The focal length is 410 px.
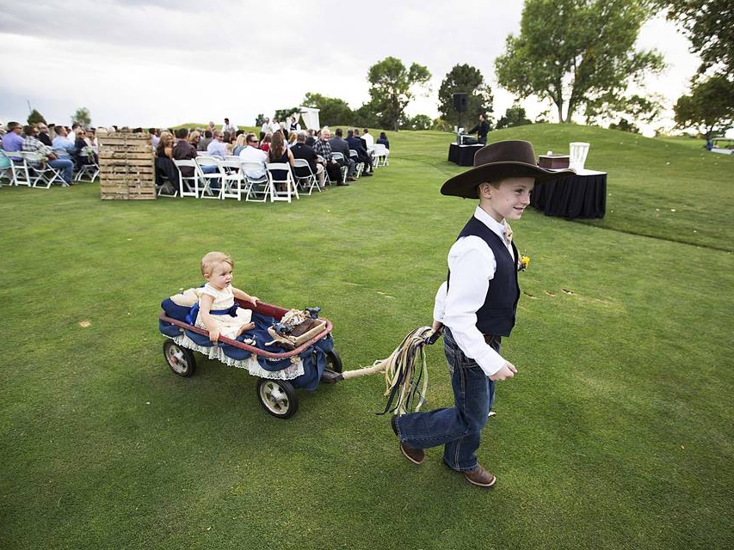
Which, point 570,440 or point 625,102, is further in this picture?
point 625,102

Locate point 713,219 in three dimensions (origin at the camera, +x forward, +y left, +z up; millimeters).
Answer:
(8621, -7358, 1179)

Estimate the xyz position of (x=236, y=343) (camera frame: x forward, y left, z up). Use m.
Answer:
(2.93, 0.92, -0.48)

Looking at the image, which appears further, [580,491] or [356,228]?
[356,228]

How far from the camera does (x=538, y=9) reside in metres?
35.4

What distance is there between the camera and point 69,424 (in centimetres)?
295

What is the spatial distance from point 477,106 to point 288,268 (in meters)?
65.9

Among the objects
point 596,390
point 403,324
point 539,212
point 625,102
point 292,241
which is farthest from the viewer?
point 625,102

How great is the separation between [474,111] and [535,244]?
63243mm

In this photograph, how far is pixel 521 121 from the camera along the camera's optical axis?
197 ft

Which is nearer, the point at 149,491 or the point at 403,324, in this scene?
the point at 149,491

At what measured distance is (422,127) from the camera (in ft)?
259

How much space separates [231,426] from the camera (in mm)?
2923

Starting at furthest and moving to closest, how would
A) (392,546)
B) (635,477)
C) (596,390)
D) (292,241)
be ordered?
(292,241) > (596,390) > (635,477) > (392,546)

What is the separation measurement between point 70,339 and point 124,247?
3.00 meters

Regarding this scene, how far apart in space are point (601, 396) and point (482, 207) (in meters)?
2.24

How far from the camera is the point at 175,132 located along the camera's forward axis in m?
10.9

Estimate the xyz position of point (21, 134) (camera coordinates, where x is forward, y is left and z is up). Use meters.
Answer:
(11.74, 9.63, 3.93)

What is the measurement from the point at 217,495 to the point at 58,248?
19.3ft

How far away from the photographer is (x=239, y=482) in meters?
2.48

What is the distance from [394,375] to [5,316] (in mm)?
4324

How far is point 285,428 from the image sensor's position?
115 inches

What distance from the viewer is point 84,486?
2461 mm
